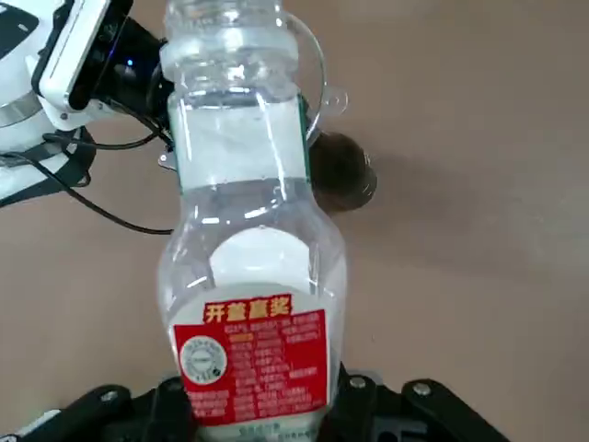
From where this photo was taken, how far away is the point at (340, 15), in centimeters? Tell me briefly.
The point at (340, 15) lies at roughly 62.8 centimetres from the camera.

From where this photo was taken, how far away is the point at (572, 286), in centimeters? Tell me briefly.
The point at (572, 286) lies at roughly 47.9 centimetres from the camera.

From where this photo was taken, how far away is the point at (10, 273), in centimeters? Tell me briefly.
The point at (10, 273) lies at roughly 83.3 centimetres from the camera.

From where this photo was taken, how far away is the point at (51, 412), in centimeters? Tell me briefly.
The point at (51, 412) lies at roughly 73.2 centimetres from the camera.

